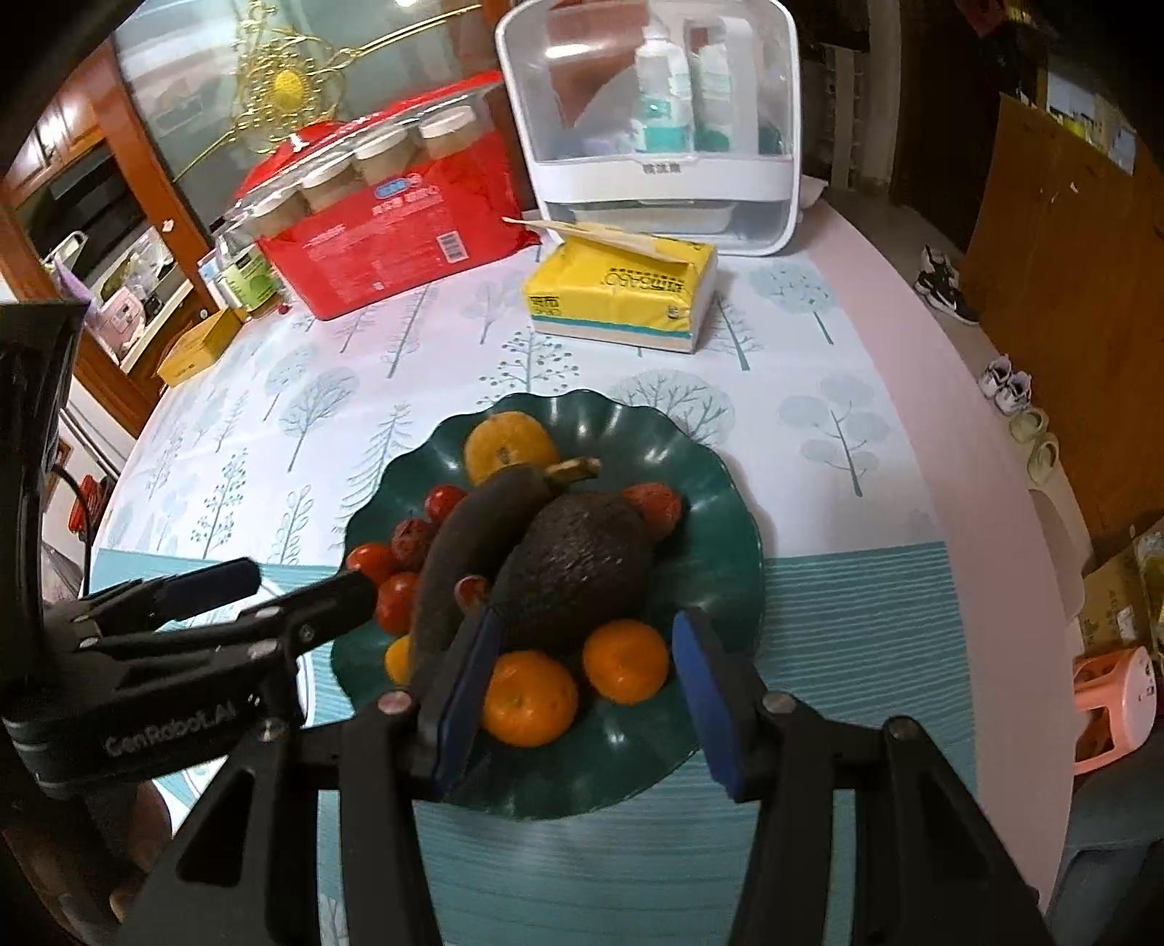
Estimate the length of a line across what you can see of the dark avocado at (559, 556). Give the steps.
Physical size ≈ 5.5 cm
Edge pixels: (537, 515), (598, 625)
Size in pixels = √((598 − 537)² + (625 − 515)²) = 126 px
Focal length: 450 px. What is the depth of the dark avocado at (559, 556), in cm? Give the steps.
Depth = focal length × physical size ÷ size in pixels = 450 × 5.5 ÷ 126 = 19.6 cm
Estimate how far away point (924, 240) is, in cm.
156.8
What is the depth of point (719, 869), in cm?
14.8
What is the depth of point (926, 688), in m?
0.167
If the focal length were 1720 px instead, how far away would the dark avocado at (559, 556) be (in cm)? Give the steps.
Depth = focal length × physical size ÷ size in pixels = 1720 × 5.5 ÷ 126 = 75.1 cm
